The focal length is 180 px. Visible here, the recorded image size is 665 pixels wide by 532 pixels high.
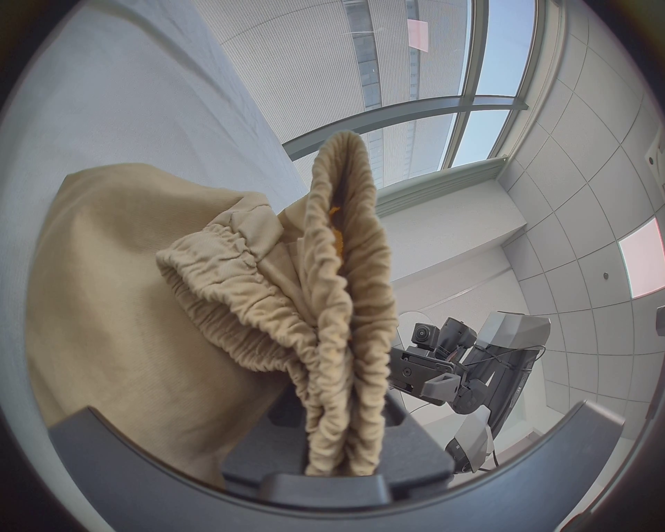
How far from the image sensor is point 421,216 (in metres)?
1.968

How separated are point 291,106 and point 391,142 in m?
0.879

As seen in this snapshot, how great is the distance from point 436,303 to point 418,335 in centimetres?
260.5

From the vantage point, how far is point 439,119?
1161 mm

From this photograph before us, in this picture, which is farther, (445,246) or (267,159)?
(445,246)

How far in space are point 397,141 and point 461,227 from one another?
126.8 cm

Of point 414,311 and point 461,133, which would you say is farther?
point 414,311

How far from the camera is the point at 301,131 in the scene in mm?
1117

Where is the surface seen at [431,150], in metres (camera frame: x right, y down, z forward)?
(1.021, -1.186, 1.490)

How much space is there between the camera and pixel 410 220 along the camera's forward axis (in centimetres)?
198.6

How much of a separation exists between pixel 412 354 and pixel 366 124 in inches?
55.95

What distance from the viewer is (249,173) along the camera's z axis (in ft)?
1.262

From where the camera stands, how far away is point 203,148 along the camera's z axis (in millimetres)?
226

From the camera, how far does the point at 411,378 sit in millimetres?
180

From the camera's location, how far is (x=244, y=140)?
41.0 centimetres

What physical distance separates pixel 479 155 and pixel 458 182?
513 millimetres

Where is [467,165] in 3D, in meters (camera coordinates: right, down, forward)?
(1.557, -1.157, 1.584)

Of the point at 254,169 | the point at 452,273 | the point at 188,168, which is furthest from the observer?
the point at 452,273

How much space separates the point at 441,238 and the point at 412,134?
1.166 m

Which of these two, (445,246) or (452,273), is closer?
(445,246)

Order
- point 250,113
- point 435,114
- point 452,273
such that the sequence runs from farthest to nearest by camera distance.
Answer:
point 452,273, point 435,114, point 250,113

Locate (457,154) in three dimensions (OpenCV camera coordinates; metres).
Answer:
(1.471, -1.296, 1.612)

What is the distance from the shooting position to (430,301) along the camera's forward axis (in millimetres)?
2385
